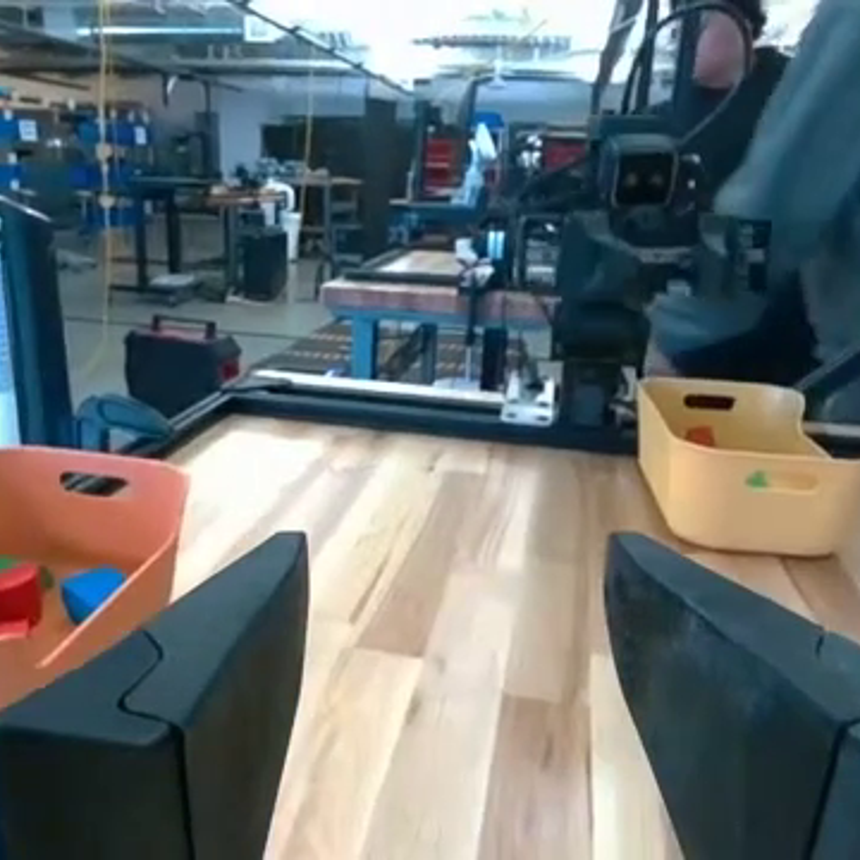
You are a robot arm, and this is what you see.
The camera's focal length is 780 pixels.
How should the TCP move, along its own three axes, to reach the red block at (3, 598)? Left: 21.6 cm, down: 16.1 cm, forward: 25.3 cm.
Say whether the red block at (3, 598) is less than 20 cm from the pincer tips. Nope.
